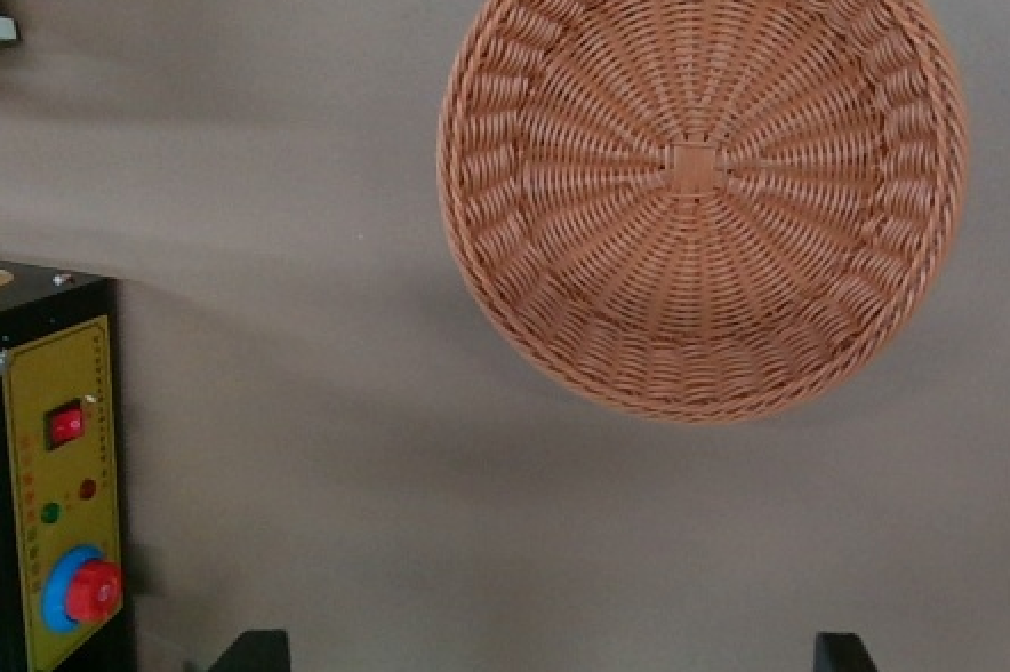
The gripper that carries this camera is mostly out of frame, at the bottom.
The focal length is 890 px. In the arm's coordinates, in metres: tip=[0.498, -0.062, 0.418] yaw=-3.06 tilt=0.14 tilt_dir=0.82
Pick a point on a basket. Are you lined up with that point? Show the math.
Basket: pixel (704, 154)
Spot straight below the gripper: (669, 277)
Error right in the picture ≈ 0.021 m
Error up in the picture ≈ 0.075 m
Picture right, in the arm's axes = (cos(yaw), sin(yaw)) = (cos(-3.06), sin(-3.06)) = (-0.997, -0.082)
Picture up, in the arm's axes = (-sin(yaw), cos(yaw)) = (0.082, -0.997)
Move = error right * picture right + error up * picture up = 0.021 * (-0.997, -0.082) + 0.075 * (0.082, -0.997) = (-0.015, -0.076) m
Goal = tip + move = (0.498, -0.062) + (-0.015, -0.076) = (0.483, -0.138) m
Distance to move = sqrt((-0.015)^2 + (-0.076)^2) = 0.077 m
Lined up (within 0.02 m)? 0.077 >= 0.02, so no
